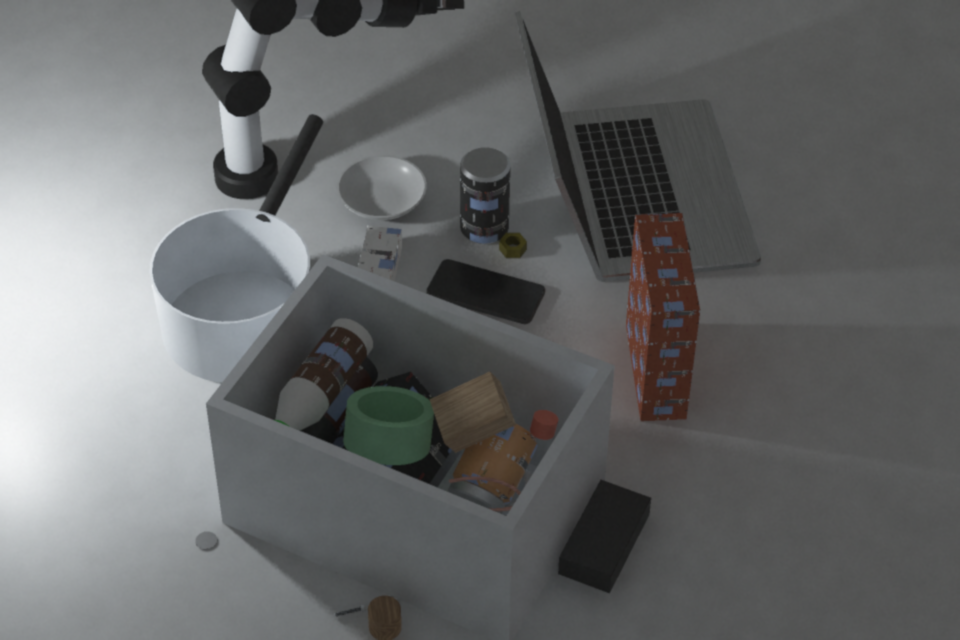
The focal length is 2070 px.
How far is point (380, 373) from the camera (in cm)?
253.6
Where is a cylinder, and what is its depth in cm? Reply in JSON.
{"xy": [384, 618], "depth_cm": 232.4}
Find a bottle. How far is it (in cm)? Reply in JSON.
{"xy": [323, 374], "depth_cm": 237.1}
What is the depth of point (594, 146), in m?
2.88
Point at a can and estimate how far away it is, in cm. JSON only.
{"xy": [484, 195], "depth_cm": 270.0}
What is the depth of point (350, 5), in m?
2.69
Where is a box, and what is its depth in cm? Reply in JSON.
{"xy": [604, 536], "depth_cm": 240.4}
